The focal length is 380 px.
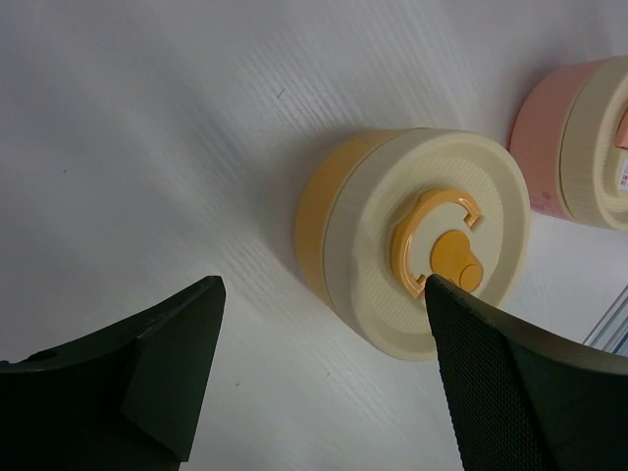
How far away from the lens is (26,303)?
16.3cm

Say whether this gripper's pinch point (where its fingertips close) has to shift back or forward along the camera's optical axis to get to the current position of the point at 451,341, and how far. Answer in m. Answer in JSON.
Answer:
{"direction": "back", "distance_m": 0.031}

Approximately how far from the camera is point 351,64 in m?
0.21

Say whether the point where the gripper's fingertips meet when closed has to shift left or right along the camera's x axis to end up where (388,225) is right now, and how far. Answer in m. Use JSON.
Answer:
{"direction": "right", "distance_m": 0.029}

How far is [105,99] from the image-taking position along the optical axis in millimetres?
159

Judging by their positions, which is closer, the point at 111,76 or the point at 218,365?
the point at 111,76

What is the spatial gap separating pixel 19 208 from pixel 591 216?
1.050 ft

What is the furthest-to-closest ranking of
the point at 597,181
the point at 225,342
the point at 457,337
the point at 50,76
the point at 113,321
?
the point at 597,181
the point at 225,342
the point at 113,321
the point at 50,76
the point at 457,337

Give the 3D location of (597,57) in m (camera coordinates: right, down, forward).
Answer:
(0.226, -0.145, 0.308)

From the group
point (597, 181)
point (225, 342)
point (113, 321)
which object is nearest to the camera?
point (113, 321)

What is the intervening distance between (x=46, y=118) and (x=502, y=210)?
21.5 centimetres

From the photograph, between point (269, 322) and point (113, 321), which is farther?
point (269, 322)

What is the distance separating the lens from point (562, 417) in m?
0.06

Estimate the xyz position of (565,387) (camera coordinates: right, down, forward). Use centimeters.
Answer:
(4.0, 2.5, 6.2)

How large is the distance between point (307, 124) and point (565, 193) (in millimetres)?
181

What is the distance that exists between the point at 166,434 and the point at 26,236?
0.372 ft

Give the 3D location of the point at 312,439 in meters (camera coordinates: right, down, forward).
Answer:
(-0.004, 0.140, 0.263)

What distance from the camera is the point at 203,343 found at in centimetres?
12.5

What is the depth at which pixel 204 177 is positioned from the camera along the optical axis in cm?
18.6

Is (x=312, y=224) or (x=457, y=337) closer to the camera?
(x=457, y=337)

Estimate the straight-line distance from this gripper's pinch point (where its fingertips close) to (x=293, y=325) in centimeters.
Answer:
9.1

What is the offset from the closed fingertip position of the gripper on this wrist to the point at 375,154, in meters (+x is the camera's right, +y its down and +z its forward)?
(0.024, -0.056, 0.024)

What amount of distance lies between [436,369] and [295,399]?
12.7cm

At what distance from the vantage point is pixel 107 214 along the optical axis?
17.0 centimetres

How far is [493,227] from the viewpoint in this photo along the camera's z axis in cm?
19.9

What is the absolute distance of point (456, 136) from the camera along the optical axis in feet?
0.56

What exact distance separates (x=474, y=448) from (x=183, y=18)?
0.19 meters
